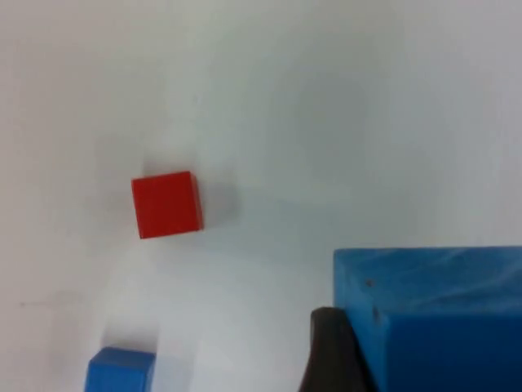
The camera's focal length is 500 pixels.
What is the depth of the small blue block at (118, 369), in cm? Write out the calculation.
True span ≈ 3.0 cm
Endpoints: (87, 369), (152, 369)
Apparent span = 152 − 87 = 65 px
Depth = focal length × true span / apparent span = 500 × 3.0 / 65 = 23.1 cm
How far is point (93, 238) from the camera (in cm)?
26.5
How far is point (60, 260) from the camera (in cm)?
26.4
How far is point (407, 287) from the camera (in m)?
0.099
